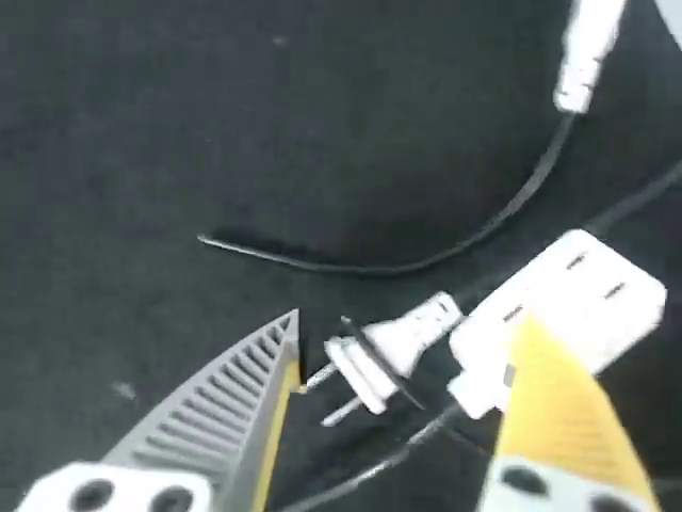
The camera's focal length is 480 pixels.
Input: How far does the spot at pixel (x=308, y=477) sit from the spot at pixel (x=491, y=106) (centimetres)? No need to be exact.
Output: 13
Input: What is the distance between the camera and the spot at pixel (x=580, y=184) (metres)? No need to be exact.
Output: 0.14
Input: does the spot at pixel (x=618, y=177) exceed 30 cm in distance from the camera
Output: No.
